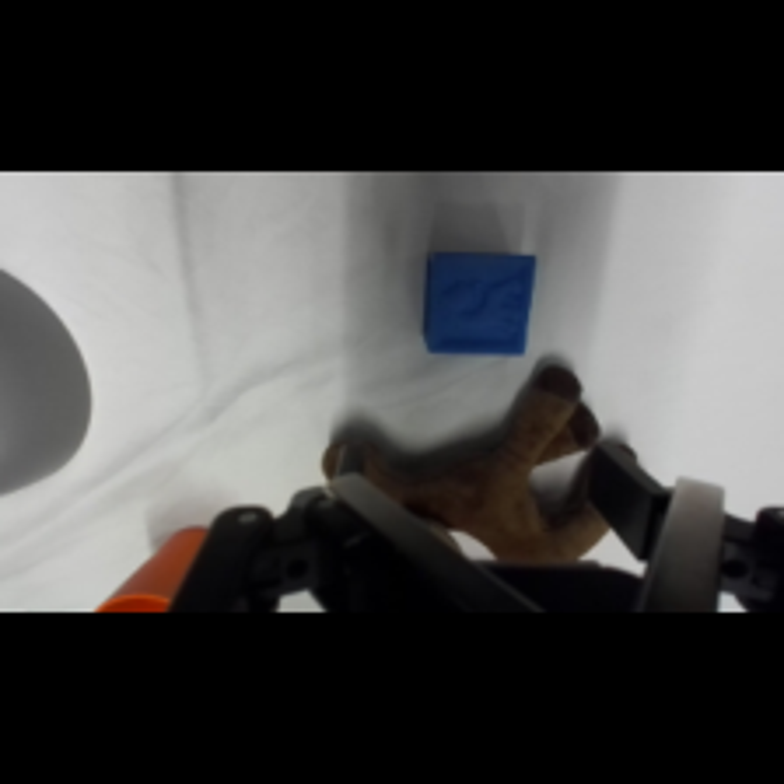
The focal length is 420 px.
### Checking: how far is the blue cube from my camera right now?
0.241 metres

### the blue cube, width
0.060 metres

